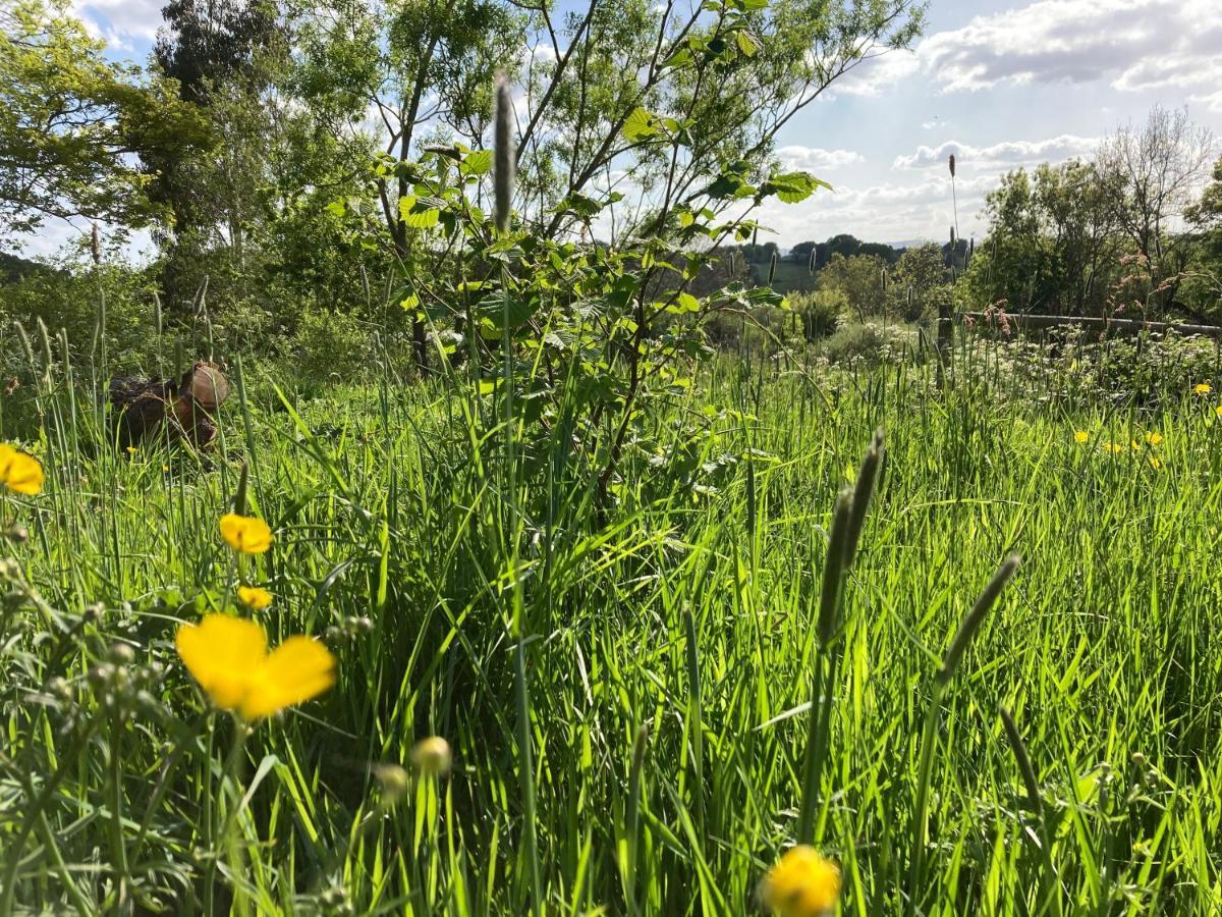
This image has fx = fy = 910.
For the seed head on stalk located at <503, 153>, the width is 0.7 cm.
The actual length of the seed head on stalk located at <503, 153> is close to 6.0 cm.
